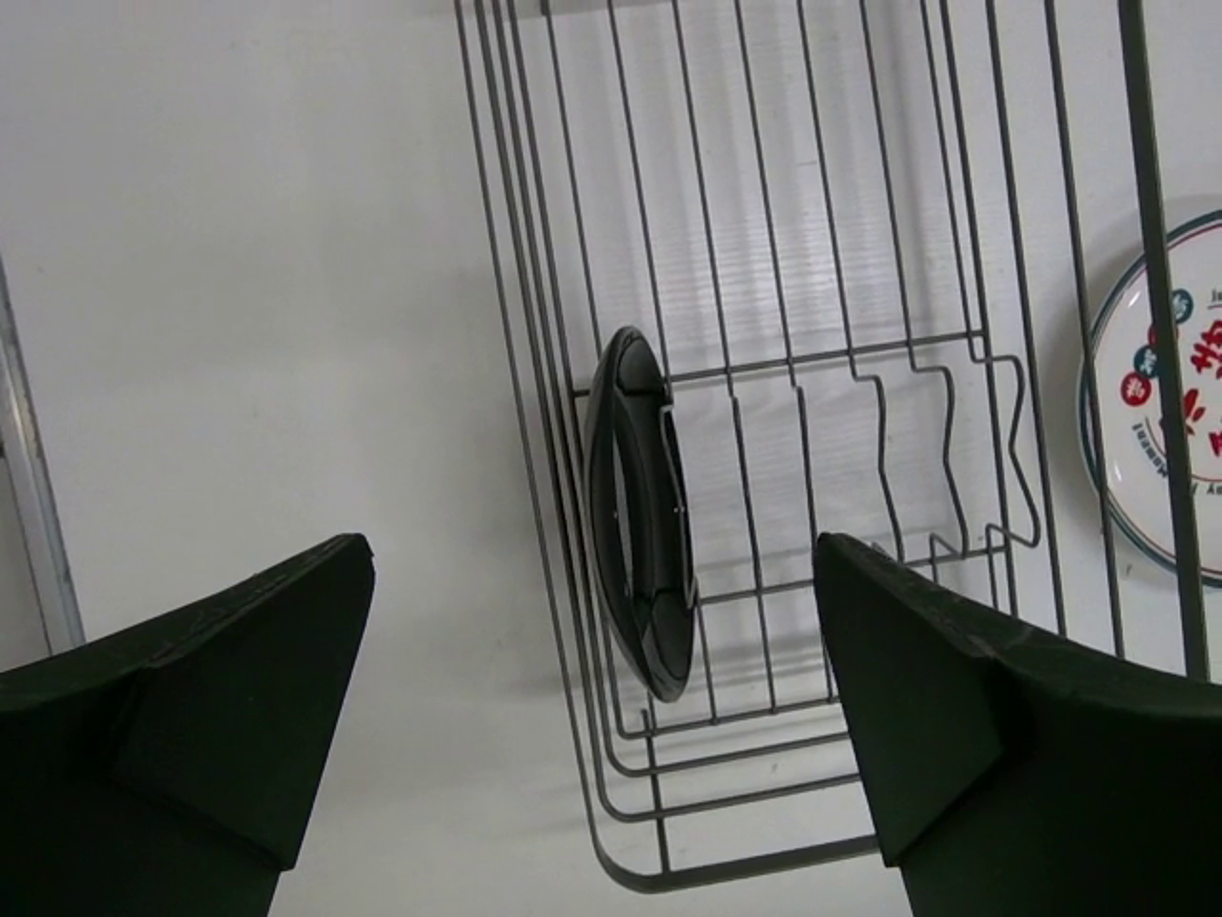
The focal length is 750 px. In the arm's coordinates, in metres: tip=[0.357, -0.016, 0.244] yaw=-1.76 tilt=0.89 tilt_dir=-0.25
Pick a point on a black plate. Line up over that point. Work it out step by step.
Black plate: pixel (652, 631)
Spot straight below the gripper: (578, 519)
Gap right in the image ≈ 0.027 m
Gap up in the image ≈ -0.044 m
Image right, in the arm's axes = (cos(yaw), sin(yaw)) = (cos(-1.76), sin(-1.76)) = (-0.188, -0.982)
Image up, in the arm's axes = (-sin(yaw), cos(yaw)) = (0.982, -0.188)
Move = gap right × image right + gap up × image up = 0.027 × (-0.188, -0.982) + (-0.044) × (0.982, -0.188) = (-0.048, -0.018) m
Target = tip + move = (0.357, -0.016) + (-0.048, -0.018) = (0.309, -0.034) m
Distance to move = √((-0.048)² + (-0.018)²) = 0.051 m
Lined up to begin with (within 0.02 m)? 0.051 ≥ 0.02, so no
